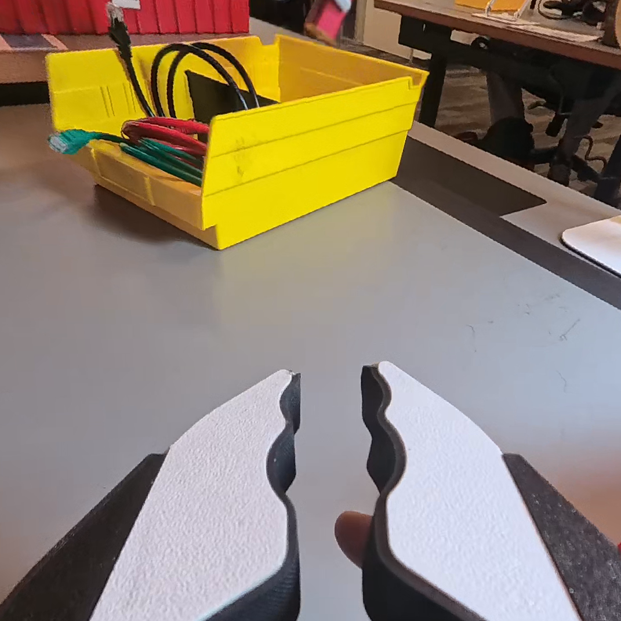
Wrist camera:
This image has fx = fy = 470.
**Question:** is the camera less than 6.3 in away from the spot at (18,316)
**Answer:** No

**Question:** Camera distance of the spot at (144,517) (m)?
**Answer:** 0.076 m from the camera.

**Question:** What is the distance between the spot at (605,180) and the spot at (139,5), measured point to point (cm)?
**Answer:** About 174.7 cm apart.

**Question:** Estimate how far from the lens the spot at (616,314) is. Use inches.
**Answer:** Depth: 14.5 in.

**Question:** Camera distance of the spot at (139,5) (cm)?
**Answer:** About 83.1 cm.

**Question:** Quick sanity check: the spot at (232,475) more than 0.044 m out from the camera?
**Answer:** Yes

